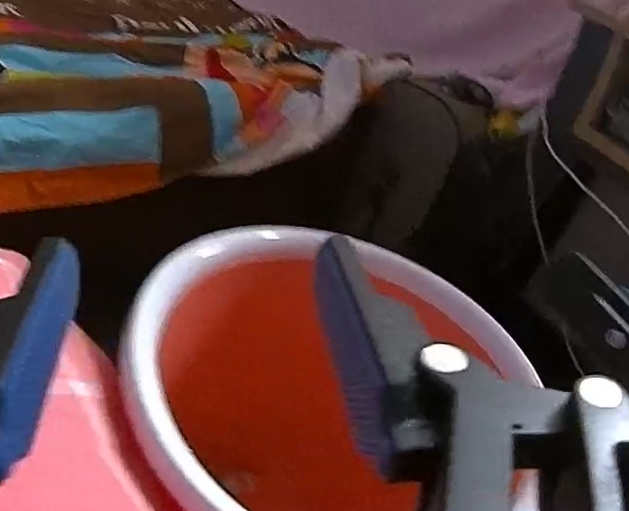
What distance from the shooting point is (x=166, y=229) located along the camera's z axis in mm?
644

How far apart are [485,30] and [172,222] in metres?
0.728

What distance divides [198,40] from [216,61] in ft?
0.376

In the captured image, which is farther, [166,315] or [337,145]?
[337,145]

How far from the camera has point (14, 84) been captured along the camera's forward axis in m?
0.498

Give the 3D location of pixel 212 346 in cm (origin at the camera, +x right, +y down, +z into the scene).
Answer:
(-7.1, 6.7, 39.7)

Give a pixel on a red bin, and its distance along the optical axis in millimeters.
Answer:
(252, 352), 428 millimeters

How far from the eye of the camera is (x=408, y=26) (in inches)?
44.19

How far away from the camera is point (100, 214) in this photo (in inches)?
22.58

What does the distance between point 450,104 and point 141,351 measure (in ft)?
2.054

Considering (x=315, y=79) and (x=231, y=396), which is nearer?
(x=231, y=396)

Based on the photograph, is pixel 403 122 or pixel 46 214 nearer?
pixel 46 214

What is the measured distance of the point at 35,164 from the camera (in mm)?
503

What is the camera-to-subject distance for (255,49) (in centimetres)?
95.0

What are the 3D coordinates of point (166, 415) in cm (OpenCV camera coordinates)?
(-6.5, 7.7, 24.7)

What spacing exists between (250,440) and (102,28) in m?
0.740

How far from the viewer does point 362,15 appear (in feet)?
3.943

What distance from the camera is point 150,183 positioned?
598 mm
